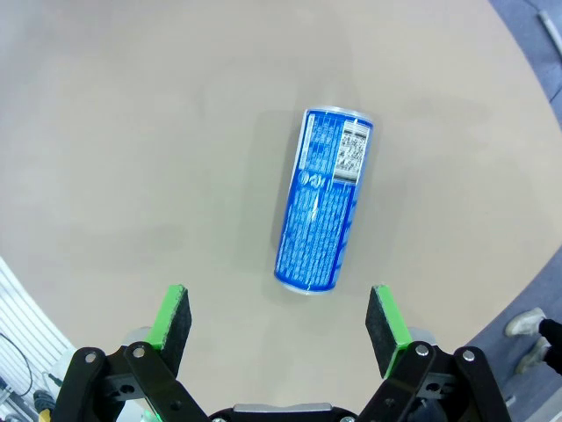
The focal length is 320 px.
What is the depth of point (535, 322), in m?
1.23
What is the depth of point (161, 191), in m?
0.27
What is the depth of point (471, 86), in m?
0.25
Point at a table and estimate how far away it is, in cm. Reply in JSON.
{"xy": [133, 133], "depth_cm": 25.5}
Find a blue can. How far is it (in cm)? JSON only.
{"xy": [323, 211], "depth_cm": 22.2}
